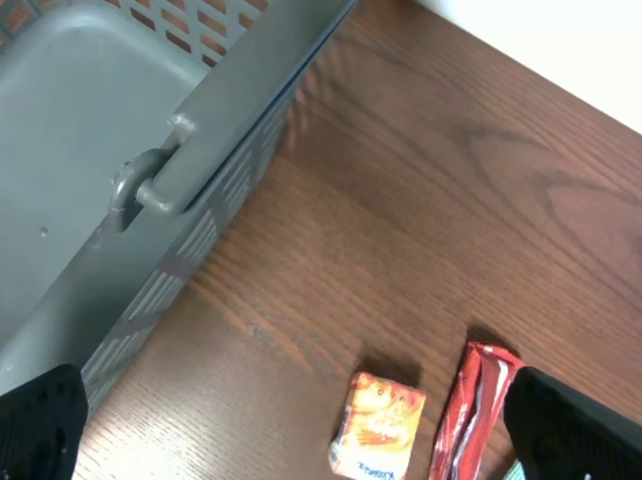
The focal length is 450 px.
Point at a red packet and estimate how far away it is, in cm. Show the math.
Location: (490, 365)
Endpoints: (448, 408), (494, 423)
Span in pixels = sqrt((494 - 448)^2 + (423 - 408)^2) = 48 px
Physical span: about 3.5 cm
Depth = focal length * physical span / span in pixels = 450 * 3.5 / 48 = 32.8 cm
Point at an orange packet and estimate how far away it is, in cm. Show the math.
Location: (373, 445)
Endpoints: (344, 421), (412, 441)
Span in pixels = sqrt((412 - 344)^2 + (441 - 421)^2) = 71 px
Physical span: about 5.2 cm
Depth = focal length * physical span / span in pixels = 450 * 5.2 / 71 = 33.0 cm
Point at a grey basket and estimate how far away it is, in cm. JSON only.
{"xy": [32, 245], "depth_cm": 32.0}
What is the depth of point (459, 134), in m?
0.408
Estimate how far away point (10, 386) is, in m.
0.127
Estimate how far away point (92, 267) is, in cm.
14.3
